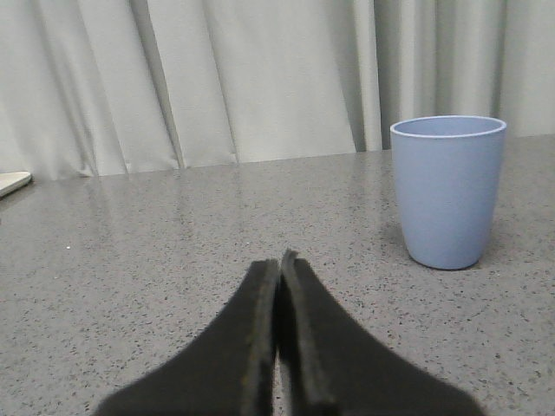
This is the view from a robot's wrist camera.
End to end, the blue cup at (448, 191) spans about twelve centimetres.
In this image, the depth of the blue cup at (448, 191) is roughly twenty-nine centimetres.
